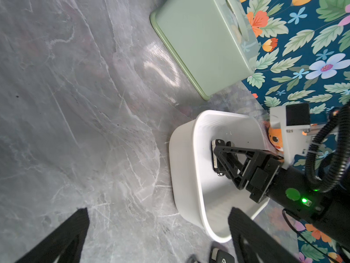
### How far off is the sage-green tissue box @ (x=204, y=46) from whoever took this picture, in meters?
Depth: 0.254 meters.

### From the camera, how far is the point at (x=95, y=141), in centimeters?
Looks like 16.2 centimeters.

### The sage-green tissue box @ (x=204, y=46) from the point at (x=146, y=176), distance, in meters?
Best guess: 0.219 meters.

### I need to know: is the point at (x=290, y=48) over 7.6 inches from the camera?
yep

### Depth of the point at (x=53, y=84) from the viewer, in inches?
Looks like 5.6 inches.

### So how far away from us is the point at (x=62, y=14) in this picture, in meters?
I'd estimate 0.161 meters.

